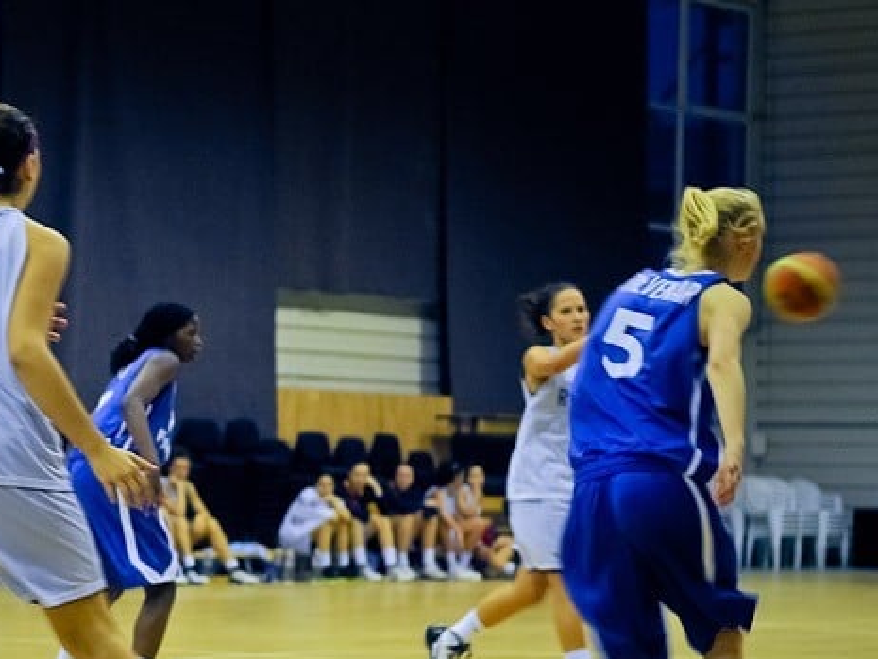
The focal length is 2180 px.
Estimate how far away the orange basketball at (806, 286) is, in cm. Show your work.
Opposite edges: (762, 286), (840, 286)
Real size ≈ 20.1 cm
Apparent size = 840 − 762 = 78 px
Distance from the camera = focal length × real size ÷ apparent size = 2180 × 20.1 ÷ 78 = 561.8 cm
